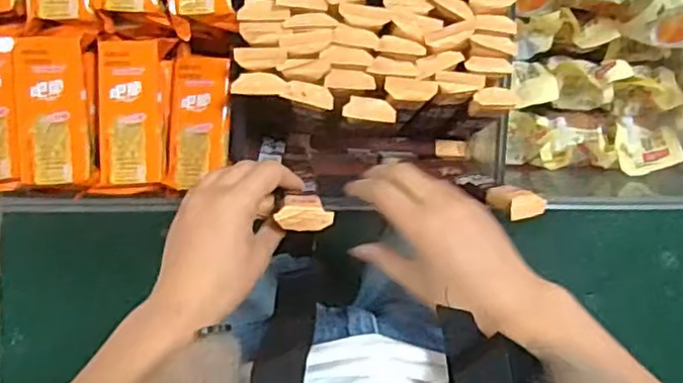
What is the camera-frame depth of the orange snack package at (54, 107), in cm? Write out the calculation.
Edges: (54, 27), (58, 189)
True size parallel to the image plane ≈ 13.0 cm
Size in the image = √((58 - 54)² + (189 - 27)²) = 162 px
Focal length ≈ 640 px
Distance = focal length · true size / size in the image = 640 · 13.0 / 162 = 51.4 cm
